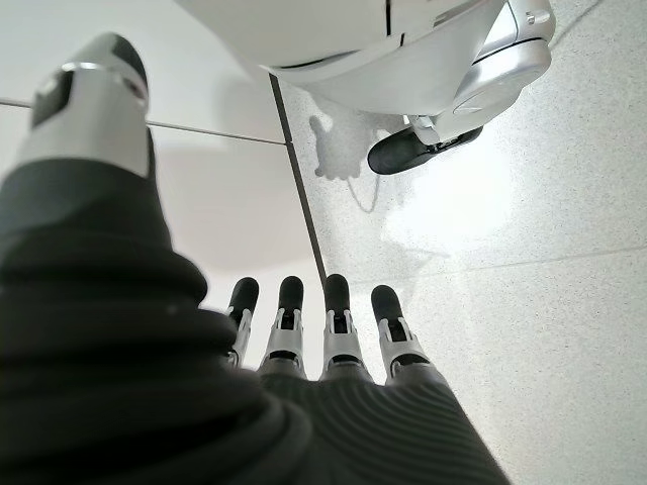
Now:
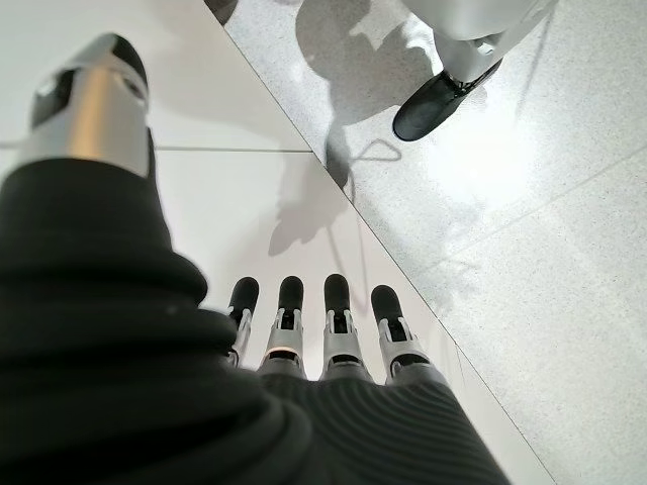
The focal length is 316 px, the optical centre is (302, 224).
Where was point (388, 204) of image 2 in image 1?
[338, 218]
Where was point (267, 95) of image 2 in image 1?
[263, 76]
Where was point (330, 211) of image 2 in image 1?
[271, 209]
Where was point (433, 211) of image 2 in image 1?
[371, 239]
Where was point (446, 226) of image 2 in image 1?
[377, 256]
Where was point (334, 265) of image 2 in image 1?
[245, 260]
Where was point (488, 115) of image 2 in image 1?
[449, 178]
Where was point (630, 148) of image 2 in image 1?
[546, 254]
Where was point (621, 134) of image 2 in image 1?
[544, 240]
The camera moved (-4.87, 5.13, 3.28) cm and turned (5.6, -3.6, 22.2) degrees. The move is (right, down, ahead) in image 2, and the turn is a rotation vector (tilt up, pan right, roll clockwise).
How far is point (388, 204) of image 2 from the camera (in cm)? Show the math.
Match in image 1: (338, 218)
Lens distortion: small
With the camera's turn undone = (338, 218) rotated by (-5.6, 3.6, -22.2) degrees = (359, 231)
Shift in x = 359 − 388 = -29 px
Pixels from centre = 359 − 302 = 57 px
Depth = (focal length × move right − pixels from centre × move ahead) / shift = (316 × (-4.87) − 57 × 3.28) / (-29) = (-1538.92 − 186.96) / (-29) = -1725.88 / (-29) = 59.5 cm
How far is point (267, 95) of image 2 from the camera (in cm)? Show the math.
Match in image 1: (263, 76)
Lens distortion: small
With the camera's turn undone = (263, 76) rotated by (-5.6, 3.6, -22.2) degrees = (239, 133)
Shift in y = 133 − 95 = 38 px
Pixels from centre = 133 − 224 = -91 px
Depth = (focal length × move down − pixels from centre × move ahead) / shift = (316 × 5.13 − (-91) × 3.28) / 38 = (1621.08 − (-298.48)) / 38 = 1919.56 / 38 = 50.5 cm
